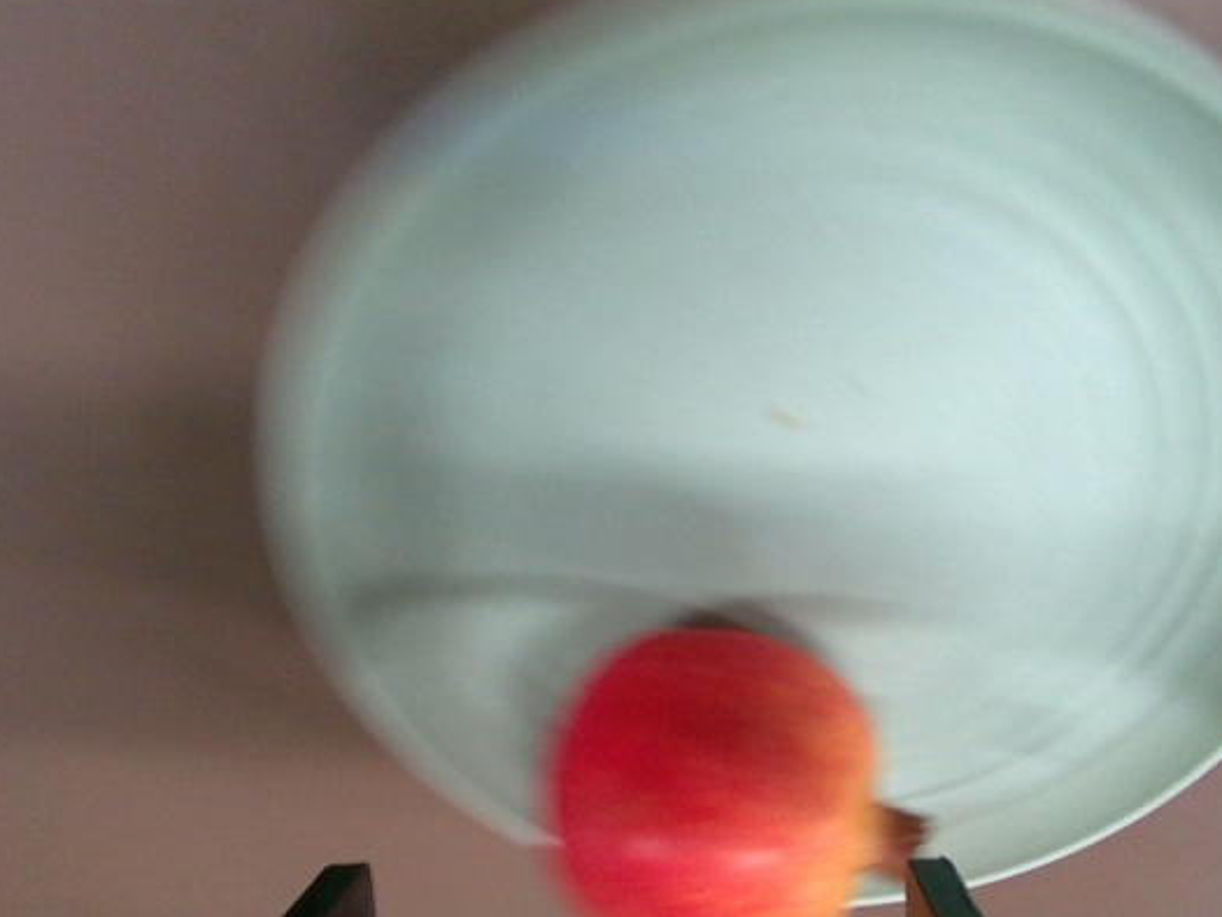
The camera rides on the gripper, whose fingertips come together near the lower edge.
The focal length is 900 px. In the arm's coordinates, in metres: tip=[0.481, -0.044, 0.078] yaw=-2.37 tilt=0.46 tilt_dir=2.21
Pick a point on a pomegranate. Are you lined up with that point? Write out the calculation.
Pomegranate: pixel (706, 799)
Spot straight below the gripper: (651, 803)
Offset right in the picture ≈ 0.011 m
Offset up in the picture ≈ 0.002 m
Picture right, in the arm's axes = (cos(yaw), sin(yaw)) = (cos(-2.37), sin(-2.37)) = (-0.717, -0.697)
Picture up, in the arm's axes = (-sin(yaw), cos(yaw)) = (0.697, -0.717)
Move = offset right × picture right + offset up × picture up = 0.011 × (-0.717, -0.697) + 0.002 × (0.697, -0.717) = (-0.006, -0.009) m
Goal = tip + move = (0.481, -0.044) + (-0.006, -0.009) = (0.475, -0.053) m
Distance to move = √((-0.006)² + (-0.009)²) = 0.011 m
Lined up (within 0.02 m)? 0.011 < 0.02, so yes
